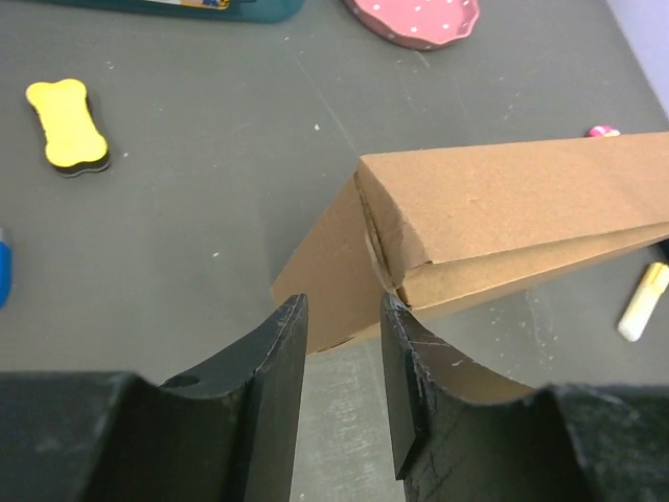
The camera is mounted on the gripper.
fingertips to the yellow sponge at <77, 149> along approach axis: 15.9 centimetres.
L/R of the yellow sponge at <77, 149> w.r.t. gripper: Left.
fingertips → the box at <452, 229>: 4.8 centimetres.
